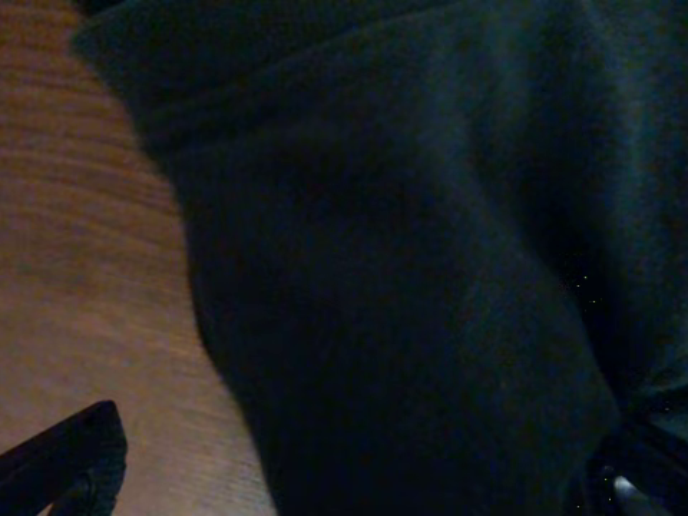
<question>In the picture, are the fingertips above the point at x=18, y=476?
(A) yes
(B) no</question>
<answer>A</answer>
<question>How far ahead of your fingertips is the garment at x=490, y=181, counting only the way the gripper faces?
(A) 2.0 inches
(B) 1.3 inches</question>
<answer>B</answer>
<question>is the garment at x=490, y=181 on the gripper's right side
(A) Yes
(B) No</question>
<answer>A</answer>
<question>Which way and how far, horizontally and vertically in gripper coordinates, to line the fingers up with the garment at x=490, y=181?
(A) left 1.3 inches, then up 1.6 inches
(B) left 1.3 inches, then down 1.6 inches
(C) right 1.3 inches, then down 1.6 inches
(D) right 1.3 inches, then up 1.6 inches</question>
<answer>D</answer>
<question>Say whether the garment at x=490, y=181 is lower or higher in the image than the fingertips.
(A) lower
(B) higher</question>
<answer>B</answer>
